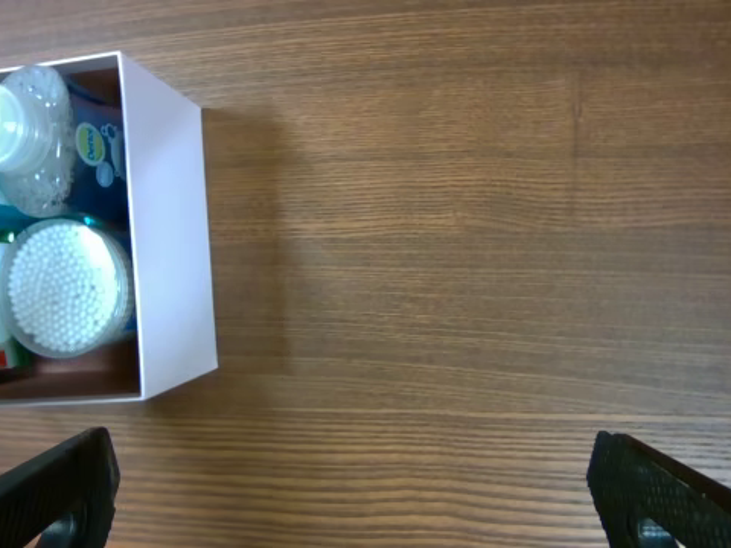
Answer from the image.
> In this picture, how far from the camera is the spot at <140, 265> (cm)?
Close to 26.7 cm.
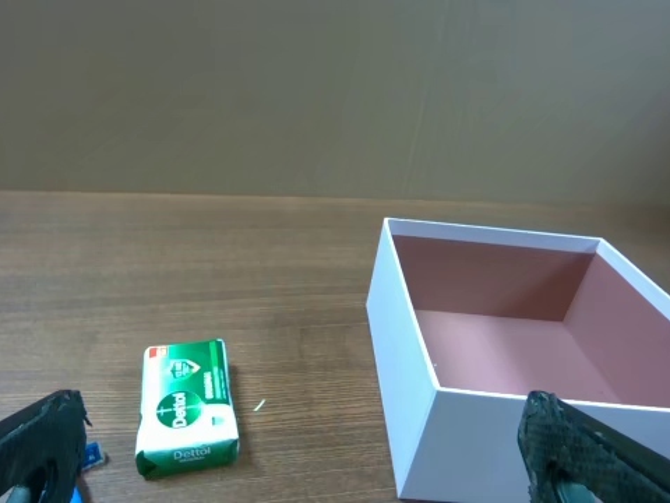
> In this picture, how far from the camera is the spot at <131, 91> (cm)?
Close to 52.1 cm.
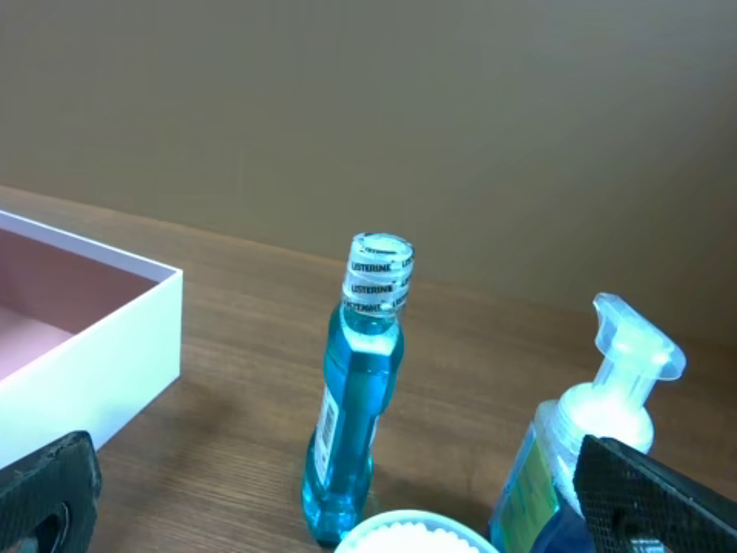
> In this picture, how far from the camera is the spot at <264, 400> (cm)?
Close to 38.2 cm.
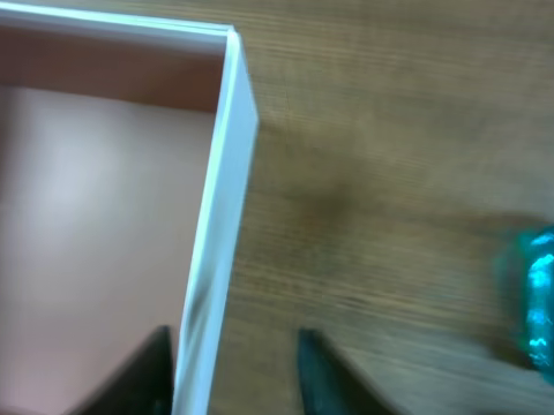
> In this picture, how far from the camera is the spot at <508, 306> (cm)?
Close to 20.1 cm.
